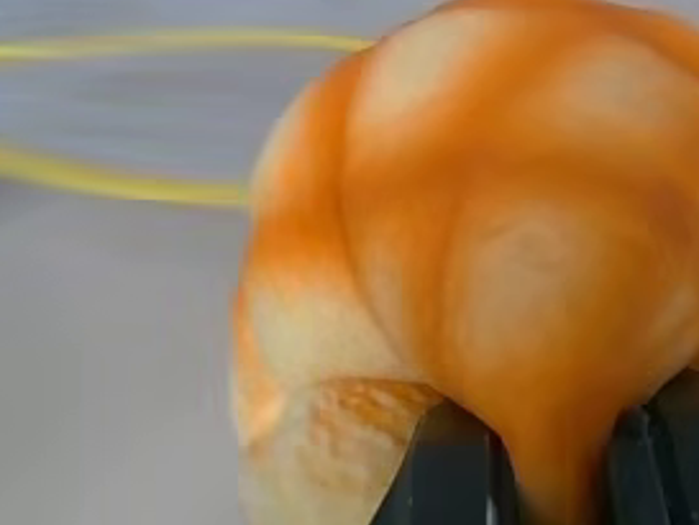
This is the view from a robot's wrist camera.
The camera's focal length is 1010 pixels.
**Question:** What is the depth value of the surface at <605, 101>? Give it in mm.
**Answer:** approximately 80 millimetres

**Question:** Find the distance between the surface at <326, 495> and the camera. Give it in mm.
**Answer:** approximately 94 millimetres

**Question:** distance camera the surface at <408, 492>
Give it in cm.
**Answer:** approximately 7.0 centimetres

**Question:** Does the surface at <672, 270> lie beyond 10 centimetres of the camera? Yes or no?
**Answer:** no

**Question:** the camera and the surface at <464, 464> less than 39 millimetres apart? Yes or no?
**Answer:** no

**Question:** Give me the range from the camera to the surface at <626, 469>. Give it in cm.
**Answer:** approximately 6.9 centimetres

